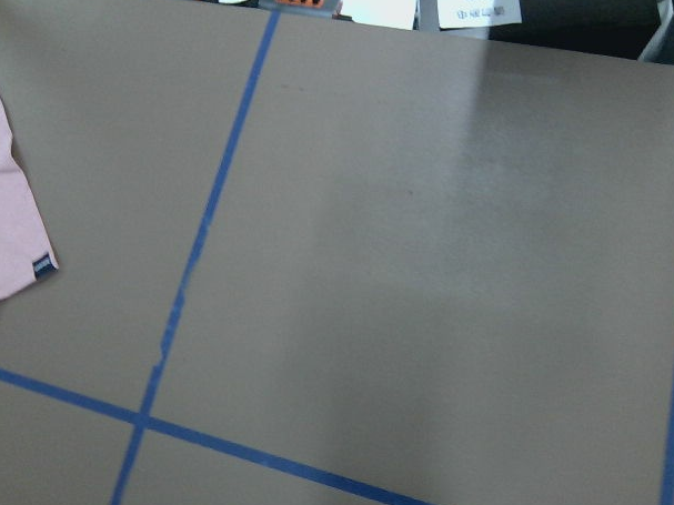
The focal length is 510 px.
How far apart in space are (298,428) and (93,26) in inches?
18.11

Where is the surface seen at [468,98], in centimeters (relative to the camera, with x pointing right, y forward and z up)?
(11.8, 46.2, 13.9)

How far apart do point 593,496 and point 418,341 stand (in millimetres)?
165

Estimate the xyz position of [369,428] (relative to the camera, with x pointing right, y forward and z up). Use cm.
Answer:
(2.5, 40.3, -13.9)

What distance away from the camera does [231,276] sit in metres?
0.450

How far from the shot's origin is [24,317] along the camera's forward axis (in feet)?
1.529

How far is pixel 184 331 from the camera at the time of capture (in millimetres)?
443

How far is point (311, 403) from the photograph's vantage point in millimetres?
414

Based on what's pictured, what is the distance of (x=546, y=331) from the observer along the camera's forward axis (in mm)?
404

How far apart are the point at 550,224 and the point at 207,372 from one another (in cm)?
31.1

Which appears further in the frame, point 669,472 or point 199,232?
point 199,232

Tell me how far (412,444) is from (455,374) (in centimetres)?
6.3

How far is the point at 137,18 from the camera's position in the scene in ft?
1.750

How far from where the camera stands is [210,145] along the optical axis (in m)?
0.485

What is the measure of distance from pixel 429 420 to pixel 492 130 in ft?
0.827

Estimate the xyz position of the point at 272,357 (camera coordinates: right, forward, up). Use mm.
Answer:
(-54, 428, -88)

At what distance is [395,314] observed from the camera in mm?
423

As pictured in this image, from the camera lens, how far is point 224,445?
1.361ft

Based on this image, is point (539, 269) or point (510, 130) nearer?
point (539, 269)

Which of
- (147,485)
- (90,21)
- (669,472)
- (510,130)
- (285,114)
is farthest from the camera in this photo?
(90,21)

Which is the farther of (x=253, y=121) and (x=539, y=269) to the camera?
(x=253, y=121)

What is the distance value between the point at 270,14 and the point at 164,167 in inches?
7.32

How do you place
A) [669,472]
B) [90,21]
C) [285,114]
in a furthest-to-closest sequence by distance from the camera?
[90,21]
[285,114]
[669,472]
